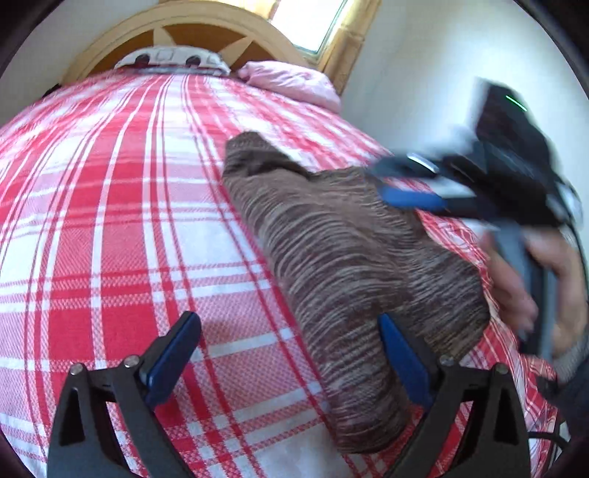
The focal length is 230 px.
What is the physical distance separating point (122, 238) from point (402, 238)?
0.237 metres

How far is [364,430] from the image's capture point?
79 millimetres

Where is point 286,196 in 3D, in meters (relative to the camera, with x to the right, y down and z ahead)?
(-0.001, -0.041, 0.169)

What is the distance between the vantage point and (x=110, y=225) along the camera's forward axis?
5.15 inches

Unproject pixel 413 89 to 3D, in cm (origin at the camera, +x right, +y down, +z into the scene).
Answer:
(107.3, -138.0, 132.5)

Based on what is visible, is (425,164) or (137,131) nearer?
(425,164)

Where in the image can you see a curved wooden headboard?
(176, 22)

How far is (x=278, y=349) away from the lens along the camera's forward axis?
4.86 inches

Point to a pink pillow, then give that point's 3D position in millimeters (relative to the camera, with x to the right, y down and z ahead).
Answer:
(294, 83), at (37, -891, 954)

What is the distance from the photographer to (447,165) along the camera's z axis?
102mm

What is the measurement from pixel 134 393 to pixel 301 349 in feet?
0.328

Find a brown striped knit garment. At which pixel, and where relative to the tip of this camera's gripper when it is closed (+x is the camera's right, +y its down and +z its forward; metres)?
(350, 257), offset (0.038, -0.031, 0.000)

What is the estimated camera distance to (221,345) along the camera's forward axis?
0.365 feet

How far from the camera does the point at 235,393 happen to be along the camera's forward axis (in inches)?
3.72

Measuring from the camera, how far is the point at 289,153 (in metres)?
0.332

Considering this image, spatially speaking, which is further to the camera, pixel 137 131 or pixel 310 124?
pixel 310 124

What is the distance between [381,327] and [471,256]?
0.438m

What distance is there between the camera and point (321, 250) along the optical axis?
0.441ft

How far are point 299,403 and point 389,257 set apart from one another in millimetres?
124

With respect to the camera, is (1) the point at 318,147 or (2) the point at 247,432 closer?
(2) the point at 247,432
